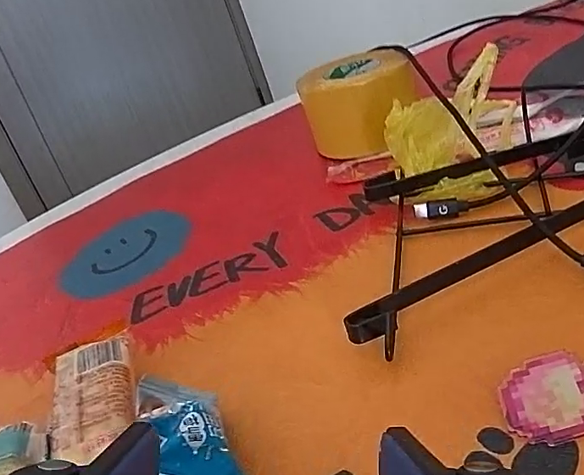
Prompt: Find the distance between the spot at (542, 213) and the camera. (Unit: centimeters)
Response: ~30.1 centimeters.

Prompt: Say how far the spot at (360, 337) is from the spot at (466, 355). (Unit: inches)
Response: ~1.7 inches.

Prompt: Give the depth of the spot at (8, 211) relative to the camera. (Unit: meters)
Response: ~1.826 meters.

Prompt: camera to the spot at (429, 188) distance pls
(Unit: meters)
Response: ~0.343 meters.

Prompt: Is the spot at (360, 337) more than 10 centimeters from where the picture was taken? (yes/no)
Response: Yes.

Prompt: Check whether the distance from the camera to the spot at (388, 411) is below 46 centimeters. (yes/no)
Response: Yes.

